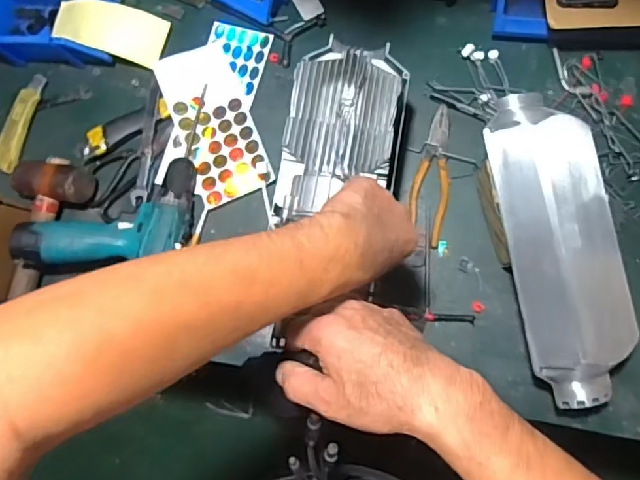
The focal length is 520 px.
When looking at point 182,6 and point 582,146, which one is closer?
point 582,146

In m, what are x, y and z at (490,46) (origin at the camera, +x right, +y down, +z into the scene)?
(0.262, -0.298, 0.741)

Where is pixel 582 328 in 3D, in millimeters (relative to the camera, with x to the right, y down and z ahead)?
(284, 96, 544)

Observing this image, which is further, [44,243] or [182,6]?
[182,6]

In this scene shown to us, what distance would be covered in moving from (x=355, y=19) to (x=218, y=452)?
1116 mm

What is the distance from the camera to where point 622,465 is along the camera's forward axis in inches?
63.16

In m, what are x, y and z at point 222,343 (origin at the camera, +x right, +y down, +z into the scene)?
(-0.056, 0.059, 0.322)

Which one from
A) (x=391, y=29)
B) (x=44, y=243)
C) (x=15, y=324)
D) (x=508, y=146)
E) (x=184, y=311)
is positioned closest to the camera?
(x=15, y=324)

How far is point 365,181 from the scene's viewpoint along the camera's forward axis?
45.2 cm

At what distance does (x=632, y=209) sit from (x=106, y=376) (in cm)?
68.7

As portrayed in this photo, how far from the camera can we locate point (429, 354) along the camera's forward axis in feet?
1.22

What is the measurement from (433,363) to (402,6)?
0.59 meters

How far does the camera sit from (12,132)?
771 mm

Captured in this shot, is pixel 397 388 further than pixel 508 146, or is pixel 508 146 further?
pixel 508 146

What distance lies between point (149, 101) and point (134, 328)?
22.10 inches

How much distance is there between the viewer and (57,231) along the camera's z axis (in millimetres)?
689

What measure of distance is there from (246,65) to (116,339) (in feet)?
1.94

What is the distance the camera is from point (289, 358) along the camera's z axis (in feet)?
1.39

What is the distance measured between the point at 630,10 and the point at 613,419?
1.790ft

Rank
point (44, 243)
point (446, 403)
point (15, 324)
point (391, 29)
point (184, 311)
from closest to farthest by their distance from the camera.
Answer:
point (15, 324)
point (184, 311)
point (446, 403)
point (44, 243)
point (391, 29)

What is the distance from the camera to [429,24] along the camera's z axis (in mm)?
746

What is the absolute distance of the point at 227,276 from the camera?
321 mm

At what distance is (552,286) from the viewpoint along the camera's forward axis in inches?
22.14
